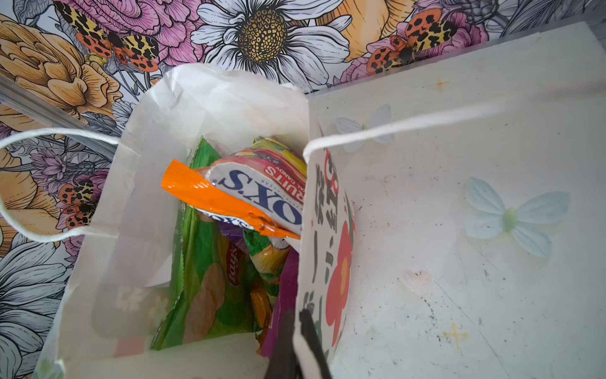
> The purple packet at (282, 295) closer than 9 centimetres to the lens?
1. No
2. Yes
1
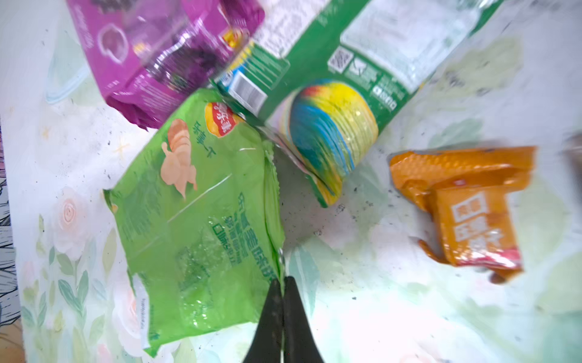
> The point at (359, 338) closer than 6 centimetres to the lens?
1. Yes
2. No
2
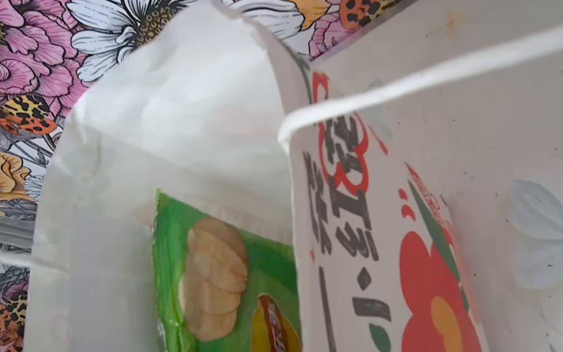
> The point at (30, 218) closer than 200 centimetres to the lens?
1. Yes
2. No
1
